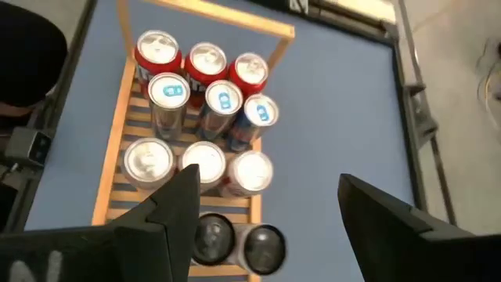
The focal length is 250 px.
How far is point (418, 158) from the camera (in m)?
0.627
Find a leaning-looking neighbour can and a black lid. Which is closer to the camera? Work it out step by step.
Leaning-looking neighbour can: at (221, 106), depth ≈ 34.6 cm
Black lid: at (264, 241), depth ≈ 29.5 cm
Compare the depths: 29.5 < 34.6
Closer: black lid
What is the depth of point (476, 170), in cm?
208.2
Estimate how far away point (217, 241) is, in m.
0.277
